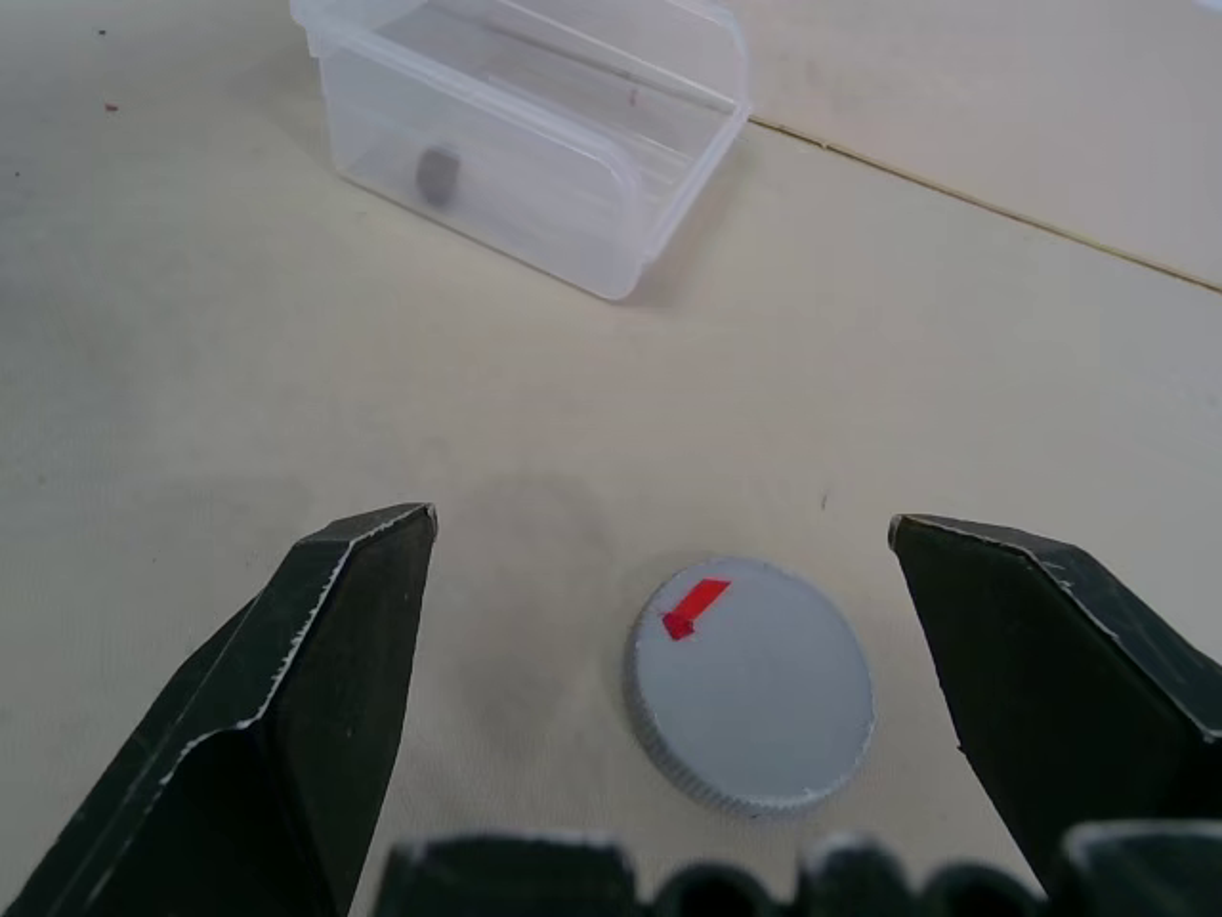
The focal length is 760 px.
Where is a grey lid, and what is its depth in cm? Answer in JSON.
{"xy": [749, 692], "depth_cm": 14.3}
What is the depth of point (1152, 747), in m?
0.060
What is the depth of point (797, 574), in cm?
16.6
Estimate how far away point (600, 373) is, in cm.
19.2
